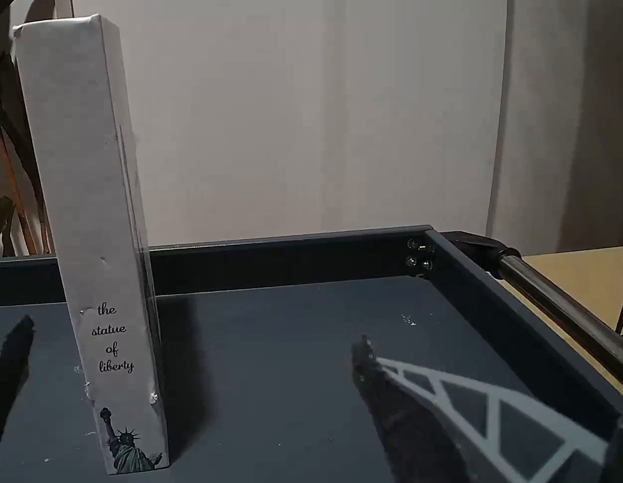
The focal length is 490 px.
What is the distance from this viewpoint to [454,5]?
1403mm

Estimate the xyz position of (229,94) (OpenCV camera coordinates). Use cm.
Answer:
(-24.7, -47.4, 152.3)

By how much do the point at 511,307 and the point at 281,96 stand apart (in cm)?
130.3

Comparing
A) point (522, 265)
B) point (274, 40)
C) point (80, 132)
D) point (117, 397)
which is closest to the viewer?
point (80, 132)

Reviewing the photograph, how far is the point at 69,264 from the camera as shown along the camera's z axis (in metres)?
0.226

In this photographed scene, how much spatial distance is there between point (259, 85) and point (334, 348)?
4.169 feet

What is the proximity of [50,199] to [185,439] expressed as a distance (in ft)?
0.639

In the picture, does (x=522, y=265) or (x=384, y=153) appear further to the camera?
(x=384, y=153)

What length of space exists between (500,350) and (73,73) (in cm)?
38.0

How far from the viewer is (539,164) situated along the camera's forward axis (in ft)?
6.154

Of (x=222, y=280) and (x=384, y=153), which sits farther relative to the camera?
(x=384, y=153)

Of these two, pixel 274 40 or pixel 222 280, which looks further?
pixel 274 40

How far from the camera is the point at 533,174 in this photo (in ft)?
6.192

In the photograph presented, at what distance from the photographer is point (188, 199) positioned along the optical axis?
1.626 metres

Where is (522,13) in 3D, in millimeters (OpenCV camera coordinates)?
(732, -757, 1653)

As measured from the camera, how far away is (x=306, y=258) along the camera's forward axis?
1.665ft

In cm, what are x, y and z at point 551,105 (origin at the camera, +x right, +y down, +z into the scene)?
(87.1, -47.8, 180.1)

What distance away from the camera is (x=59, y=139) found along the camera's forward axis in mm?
201

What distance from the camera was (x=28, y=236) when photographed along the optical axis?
1241 mm

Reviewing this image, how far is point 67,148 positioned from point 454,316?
1.260 feet

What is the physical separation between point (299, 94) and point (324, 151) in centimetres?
20.9

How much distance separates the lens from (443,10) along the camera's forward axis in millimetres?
1401

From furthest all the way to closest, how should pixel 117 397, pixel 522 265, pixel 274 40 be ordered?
pixel 274 40 → pixel 522 265 → pixel 117 397
